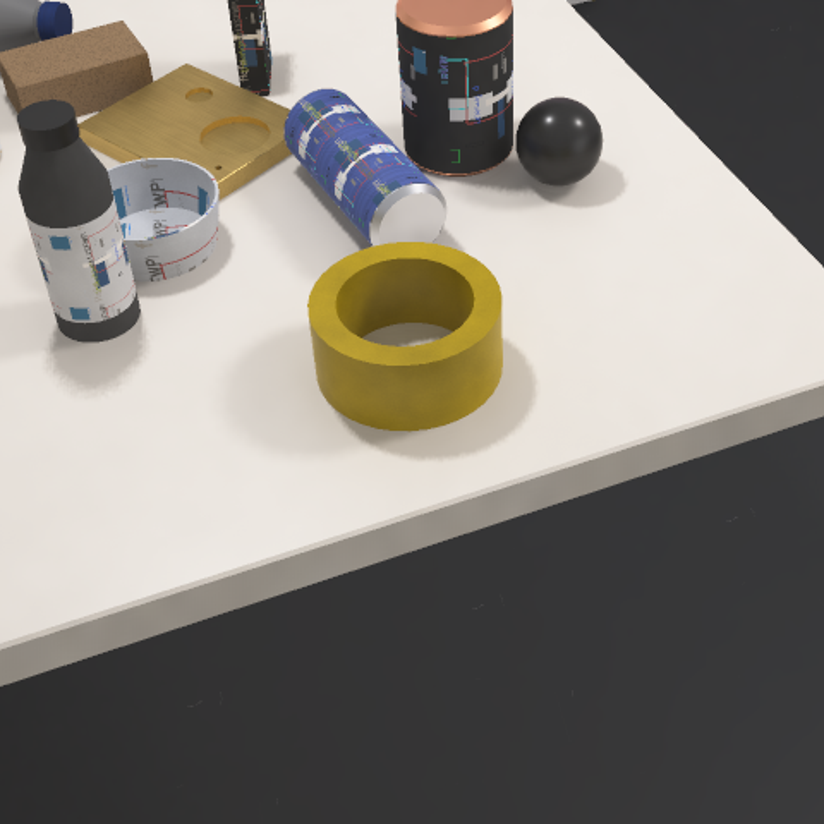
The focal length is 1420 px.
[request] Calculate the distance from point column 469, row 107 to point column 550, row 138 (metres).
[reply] 0.056 m
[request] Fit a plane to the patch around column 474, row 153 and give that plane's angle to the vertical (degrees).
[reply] 0°
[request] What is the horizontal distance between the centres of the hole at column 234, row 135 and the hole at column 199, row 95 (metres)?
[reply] 0.061 m
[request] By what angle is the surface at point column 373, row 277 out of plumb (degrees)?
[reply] 0°
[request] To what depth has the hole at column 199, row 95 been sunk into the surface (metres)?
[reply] 0.004 m
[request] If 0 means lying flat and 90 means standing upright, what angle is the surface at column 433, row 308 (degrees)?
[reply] 90°
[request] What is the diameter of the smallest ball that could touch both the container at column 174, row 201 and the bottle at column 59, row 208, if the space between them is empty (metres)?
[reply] 0.005 m
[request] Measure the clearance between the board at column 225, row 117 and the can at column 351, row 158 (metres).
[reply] 0.011 m
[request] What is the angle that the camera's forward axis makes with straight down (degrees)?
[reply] 46°
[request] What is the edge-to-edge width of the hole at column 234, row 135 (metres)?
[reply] 0.048 m
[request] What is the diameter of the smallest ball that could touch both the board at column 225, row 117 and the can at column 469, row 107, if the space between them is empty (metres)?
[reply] 0.062 m
